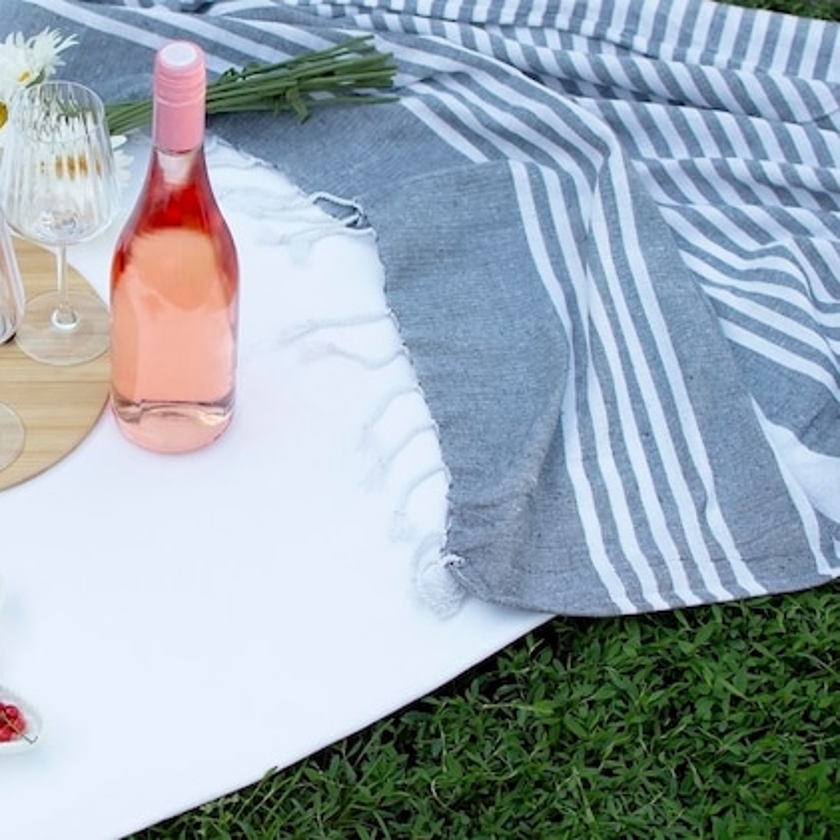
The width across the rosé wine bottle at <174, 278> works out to 0.08 m.
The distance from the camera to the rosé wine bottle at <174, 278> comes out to 1.47 m.
